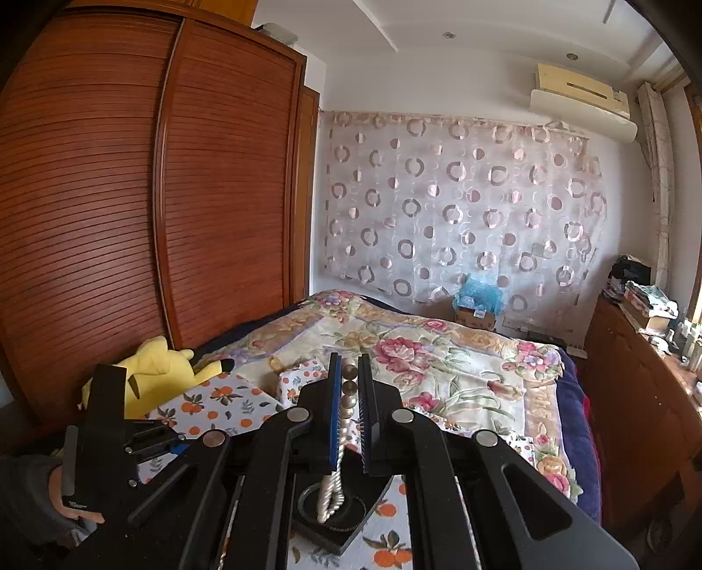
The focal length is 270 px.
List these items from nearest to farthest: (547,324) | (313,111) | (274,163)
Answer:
(274,163) < (547,324) < (313,111)

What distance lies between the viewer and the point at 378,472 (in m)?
0.069

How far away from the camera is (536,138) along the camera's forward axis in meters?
1.319

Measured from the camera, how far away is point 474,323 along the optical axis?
67.07 inches

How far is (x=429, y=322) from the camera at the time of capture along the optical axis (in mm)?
1389

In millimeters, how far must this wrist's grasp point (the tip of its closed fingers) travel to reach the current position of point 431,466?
75

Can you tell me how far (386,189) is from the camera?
78.59 inches

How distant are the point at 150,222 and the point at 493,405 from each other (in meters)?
1.382

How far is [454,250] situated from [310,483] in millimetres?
1909

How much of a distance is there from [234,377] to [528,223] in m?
1.968

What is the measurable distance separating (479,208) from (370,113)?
115.4 centimetres

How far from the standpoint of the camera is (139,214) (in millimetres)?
680

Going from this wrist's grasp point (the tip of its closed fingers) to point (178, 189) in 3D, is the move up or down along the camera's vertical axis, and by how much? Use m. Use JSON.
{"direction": "up", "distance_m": 0.413}

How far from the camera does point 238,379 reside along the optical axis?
1.658ft

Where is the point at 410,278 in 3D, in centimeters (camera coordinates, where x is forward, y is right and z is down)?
(212.9, 48.1, -14.1)

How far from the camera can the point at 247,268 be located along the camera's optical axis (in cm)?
118.7

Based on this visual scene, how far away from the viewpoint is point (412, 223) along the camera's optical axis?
1.987 meters

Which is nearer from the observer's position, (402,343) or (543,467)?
(543,467)

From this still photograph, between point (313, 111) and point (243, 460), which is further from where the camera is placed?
point (313, 111)

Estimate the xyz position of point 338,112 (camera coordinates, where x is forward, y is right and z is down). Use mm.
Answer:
(1949, -95, -1582)

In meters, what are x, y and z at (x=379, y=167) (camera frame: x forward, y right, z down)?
(1.961, 0.236, -1.017)

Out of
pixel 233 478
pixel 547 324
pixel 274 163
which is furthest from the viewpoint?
pixel 547 324

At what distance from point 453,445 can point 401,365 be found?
103.7 centimetres

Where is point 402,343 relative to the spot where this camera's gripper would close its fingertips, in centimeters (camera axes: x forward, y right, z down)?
(109.6, 24.3, 18.5)

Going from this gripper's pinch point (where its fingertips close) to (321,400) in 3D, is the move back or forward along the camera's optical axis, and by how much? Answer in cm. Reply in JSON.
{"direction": "back", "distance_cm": 4.1}

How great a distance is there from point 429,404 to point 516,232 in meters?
1.468

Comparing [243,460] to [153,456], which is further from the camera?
[153,456]
